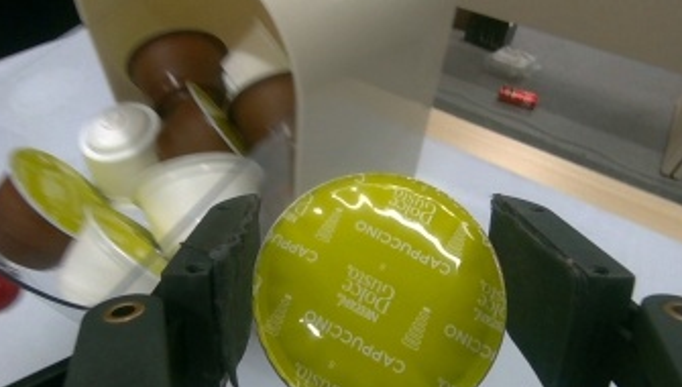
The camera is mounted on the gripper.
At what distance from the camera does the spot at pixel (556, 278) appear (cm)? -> 7.5
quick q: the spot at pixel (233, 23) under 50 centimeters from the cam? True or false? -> true
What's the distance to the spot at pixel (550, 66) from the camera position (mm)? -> 1808
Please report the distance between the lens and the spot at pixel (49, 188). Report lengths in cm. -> 16.6
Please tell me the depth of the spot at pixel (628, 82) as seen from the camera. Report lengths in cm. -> 176.0
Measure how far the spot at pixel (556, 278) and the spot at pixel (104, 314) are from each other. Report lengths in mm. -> 72
